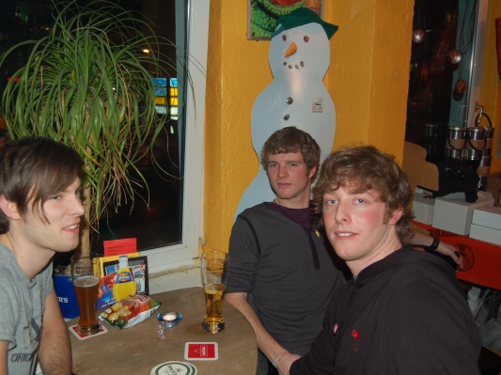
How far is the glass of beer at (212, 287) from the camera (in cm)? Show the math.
Edge pixels: (213, 250), (213, 333)
Physical size: about 25.0 cm
Size in the image = 333 - 250 = 83 px
Focal length: about 520 px
Distance = focal length * physical size / size in the image = 520 * 25.0 / 83 = 156.6 cm
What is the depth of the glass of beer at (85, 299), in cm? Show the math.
Edge pixels: (82, 256), (91, 334)
Physical size: about 23.4 cm
Size in the image = sqrt((91 - 82)^2 + (334 - 256)^2) = 79 px
Distance = focal length * physical size / size in the image = 520 * 23.4 / 79 = 154.0 cm
